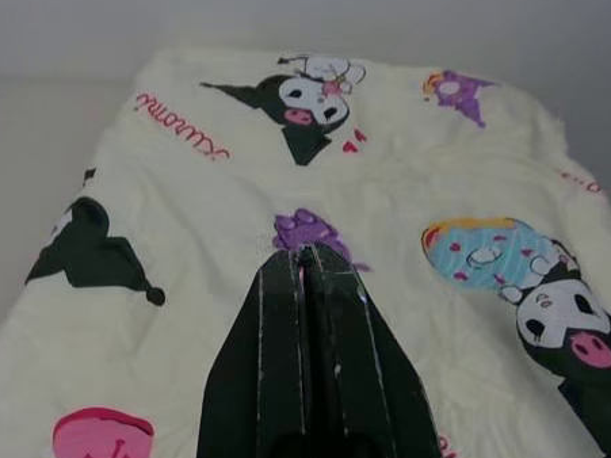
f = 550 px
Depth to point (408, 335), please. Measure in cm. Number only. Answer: 54.0
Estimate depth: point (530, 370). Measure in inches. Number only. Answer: 21.1
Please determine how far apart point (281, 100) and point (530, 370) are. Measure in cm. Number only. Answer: 48.3
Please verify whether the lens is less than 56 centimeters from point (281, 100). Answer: no
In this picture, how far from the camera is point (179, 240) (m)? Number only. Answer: 0.559
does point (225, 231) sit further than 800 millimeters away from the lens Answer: no
